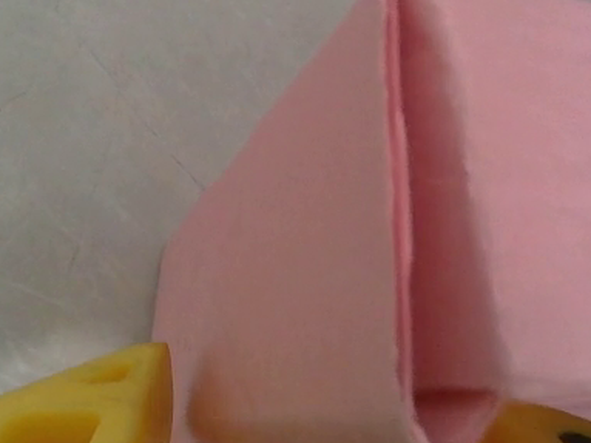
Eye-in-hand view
**Please report the left/right offset of the pink sheet at (485, 206) from the gripper. (in centimeters)**
right: 1.8

**how far away is the pink sheet at (485, 206) from the camera in this shot
(in centimeters) Leave out the unit.**
4.7

**Which way, up or down in the wrist camera picture, should the jaws move so they point straight at the pink sheet at (485, 206)?**
up

